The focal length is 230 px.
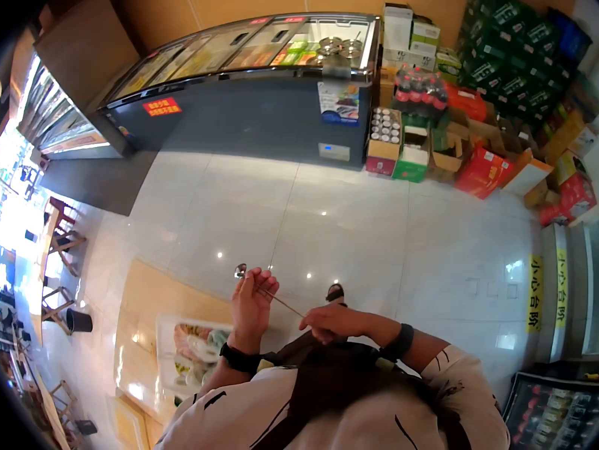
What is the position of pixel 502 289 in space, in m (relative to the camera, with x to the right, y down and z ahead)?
(1.489, 0.503, 1.161)

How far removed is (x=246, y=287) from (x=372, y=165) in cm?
137.6

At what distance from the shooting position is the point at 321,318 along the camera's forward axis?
1.322ft

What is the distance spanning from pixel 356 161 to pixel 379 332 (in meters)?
1.341

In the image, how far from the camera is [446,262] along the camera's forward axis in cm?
125.6

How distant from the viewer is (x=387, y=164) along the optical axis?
1.450 meters

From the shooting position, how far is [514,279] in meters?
1.184

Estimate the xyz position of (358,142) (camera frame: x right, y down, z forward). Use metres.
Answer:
(0.351, -0.500, 1.295)

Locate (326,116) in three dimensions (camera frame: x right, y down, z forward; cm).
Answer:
(14.0, -60.0, 117.2)

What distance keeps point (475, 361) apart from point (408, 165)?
1333mm

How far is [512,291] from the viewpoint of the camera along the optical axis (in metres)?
1.168

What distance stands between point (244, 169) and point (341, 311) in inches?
58.49

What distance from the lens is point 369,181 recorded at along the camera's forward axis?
1.643 metres

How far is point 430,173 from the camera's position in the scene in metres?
1.360

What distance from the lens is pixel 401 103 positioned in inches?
52.35

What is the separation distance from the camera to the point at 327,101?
1030 millimetres

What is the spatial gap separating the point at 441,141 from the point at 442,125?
12.5 cm

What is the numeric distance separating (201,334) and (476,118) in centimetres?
211.5
